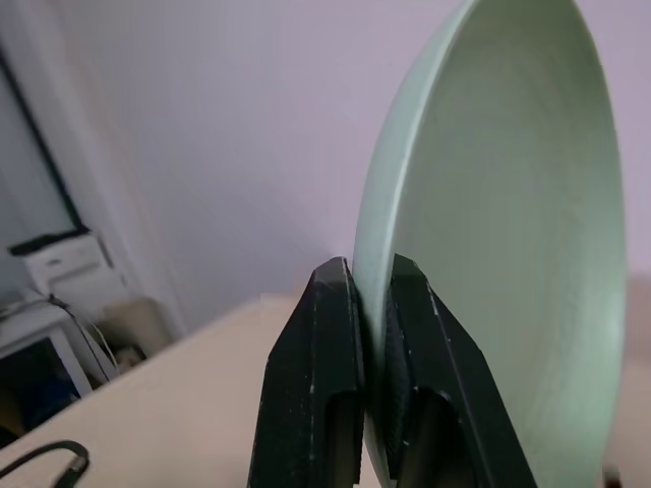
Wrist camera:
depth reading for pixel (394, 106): 82 mm
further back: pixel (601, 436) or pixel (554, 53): Pixel (601, 436)
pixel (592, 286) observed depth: 194 mm
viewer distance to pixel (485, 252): 146 mm
